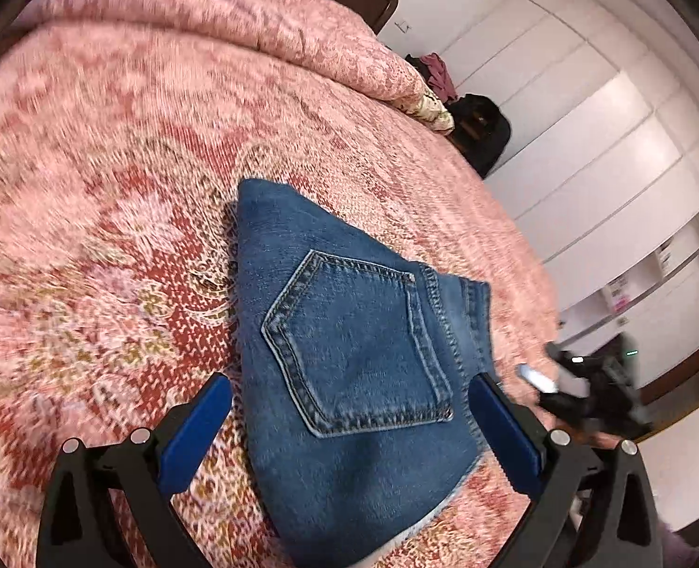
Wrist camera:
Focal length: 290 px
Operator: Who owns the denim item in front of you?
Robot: I can't tell from the photo who owns it.
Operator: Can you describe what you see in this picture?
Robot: A folded piece of blue denim with a pocket lies on a pink and red floral bedspread between the two gripper fingers, with a second dark gripper-like device off to the right and white panelled surfaces in the background.
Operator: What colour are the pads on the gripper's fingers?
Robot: The pads on the gripper's fingers are blue.
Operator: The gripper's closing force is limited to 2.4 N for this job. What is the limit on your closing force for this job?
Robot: 2.4 N
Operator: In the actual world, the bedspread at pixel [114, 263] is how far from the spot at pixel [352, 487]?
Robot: 17.0 cm
